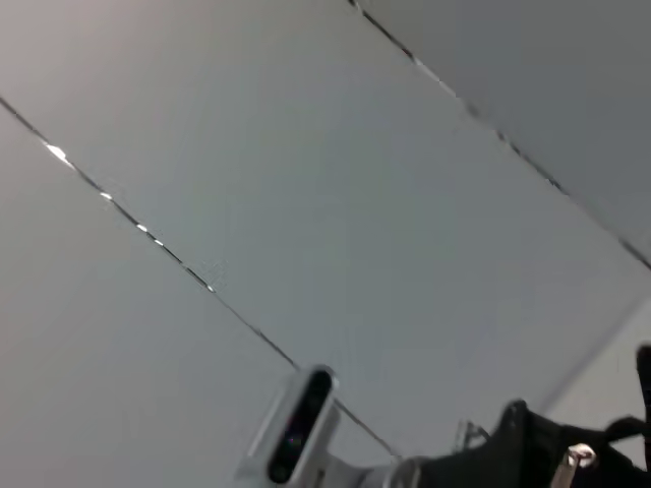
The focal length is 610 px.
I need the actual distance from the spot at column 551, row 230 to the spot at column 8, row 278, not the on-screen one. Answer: Close to 27.4 inches.
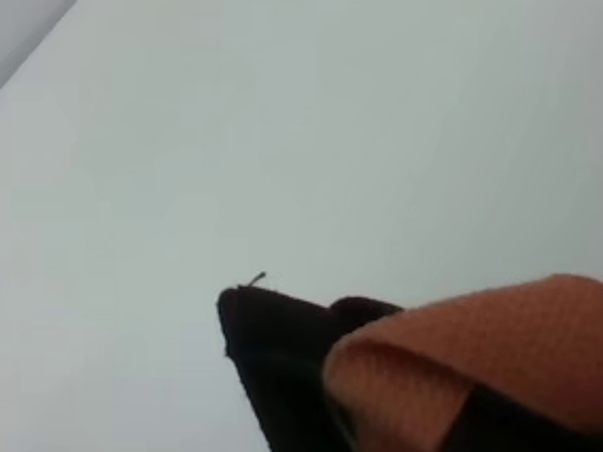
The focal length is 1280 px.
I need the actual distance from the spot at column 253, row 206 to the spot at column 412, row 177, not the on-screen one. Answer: Close to 3.1 inches.
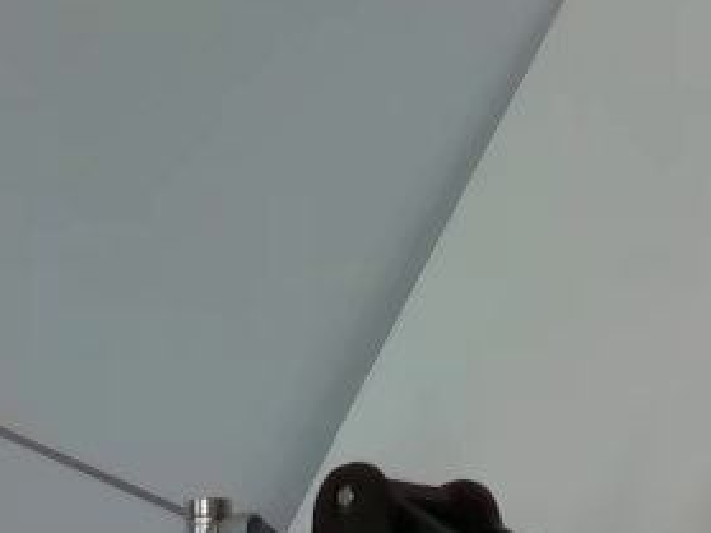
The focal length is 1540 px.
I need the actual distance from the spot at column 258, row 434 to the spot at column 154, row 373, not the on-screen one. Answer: Close to 2.5 inches.
